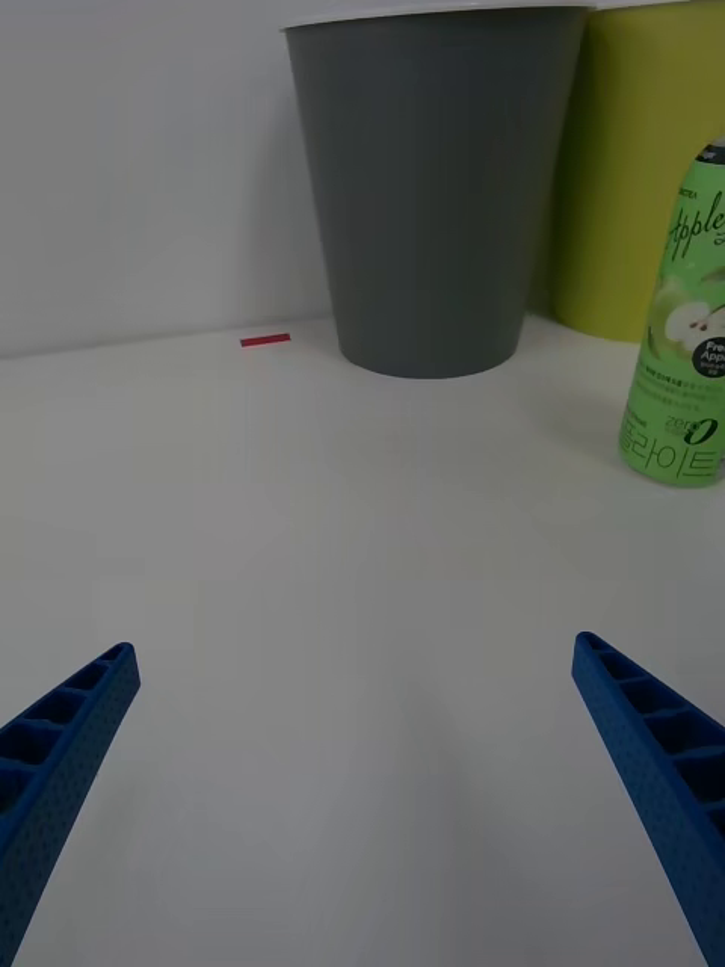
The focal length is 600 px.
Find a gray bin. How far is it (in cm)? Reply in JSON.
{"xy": [434, 182], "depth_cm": 37.6}
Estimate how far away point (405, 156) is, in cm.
36.9
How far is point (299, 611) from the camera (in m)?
0.272
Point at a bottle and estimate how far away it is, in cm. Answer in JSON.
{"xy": [683, 355], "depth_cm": 29.4}
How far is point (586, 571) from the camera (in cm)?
28.2
